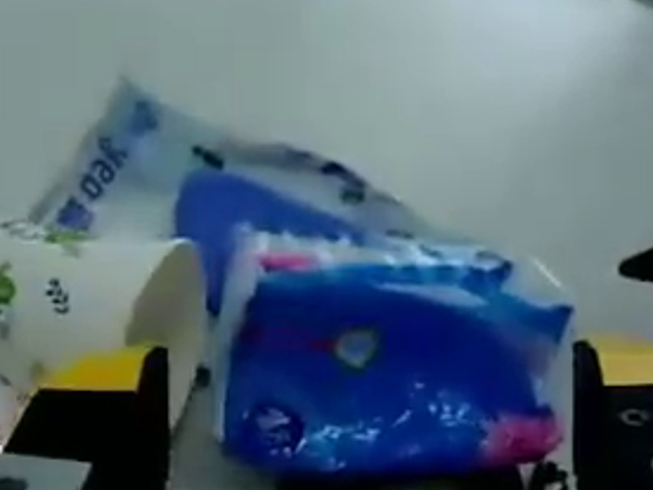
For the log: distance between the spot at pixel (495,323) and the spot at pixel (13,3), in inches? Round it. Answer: About 13in
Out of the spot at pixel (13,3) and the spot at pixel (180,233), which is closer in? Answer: The spot at pixel (180,233)
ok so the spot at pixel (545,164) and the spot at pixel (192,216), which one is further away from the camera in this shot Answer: The spot at pixel (545,164)
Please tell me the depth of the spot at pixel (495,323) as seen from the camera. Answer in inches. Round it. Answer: About 7in
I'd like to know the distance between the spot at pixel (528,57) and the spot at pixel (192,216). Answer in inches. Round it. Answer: About 15in
